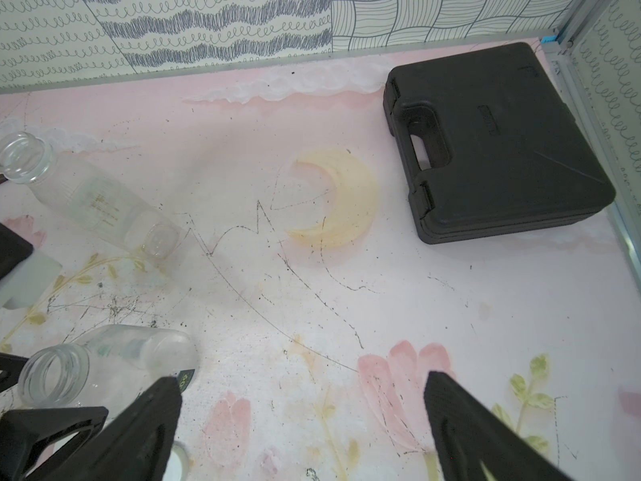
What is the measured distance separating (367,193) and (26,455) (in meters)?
0.38

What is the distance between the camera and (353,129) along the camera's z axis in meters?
0.43

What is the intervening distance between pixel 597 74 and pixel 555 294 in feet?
1.21

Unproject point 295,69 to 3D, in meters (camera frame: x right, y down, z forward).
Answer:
(-0.047, -0.291, 0.484)

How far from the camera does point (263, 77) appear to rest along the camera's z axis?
48.3 cm

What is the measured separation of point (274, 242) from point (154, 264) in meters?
0.18

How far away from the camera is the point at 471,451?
76mm

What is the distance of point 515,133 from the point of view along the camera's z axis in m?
0.33

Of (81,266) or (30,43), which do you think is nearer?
(81,266)

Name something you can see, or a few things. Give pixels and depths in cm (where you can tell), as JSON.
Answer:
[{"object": "taller bottle", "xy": [85, 196], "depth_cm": 24.3}, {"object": "short bottle", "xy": [105, 366]}]

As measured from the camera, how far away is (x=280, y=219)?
38.5 cm

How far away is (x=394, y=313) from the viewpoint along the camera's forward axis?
1.095 ft

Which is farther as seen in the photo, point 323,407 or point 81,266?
point 81,266

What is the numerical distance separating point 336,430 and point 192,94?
54.9 centimetres

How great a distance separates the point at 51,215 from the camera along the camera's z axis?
1.357 ft

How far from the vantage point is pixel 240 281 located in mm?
358

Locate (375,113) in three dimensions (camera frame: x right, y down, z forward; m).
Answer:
(0.086, -0.191, 0.437)

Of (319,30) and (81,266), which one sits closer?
(81,266)
